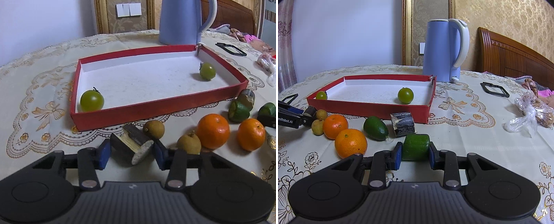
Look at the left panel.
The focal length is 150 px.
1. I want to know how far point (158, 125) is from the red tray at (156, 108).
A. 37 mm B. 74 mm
A
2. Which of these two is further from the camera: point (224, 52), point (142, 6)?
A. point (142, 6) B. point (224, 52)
A
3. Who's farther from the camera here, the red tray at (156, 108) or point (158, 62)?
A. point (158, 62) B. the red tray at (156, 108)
A
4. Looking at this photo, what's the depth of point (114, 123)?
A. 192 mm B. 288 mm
A
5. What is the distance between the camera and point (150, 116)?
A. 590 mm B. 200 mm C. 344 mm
B
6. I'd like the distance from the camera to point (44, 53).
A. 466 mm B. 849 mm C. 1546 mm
A
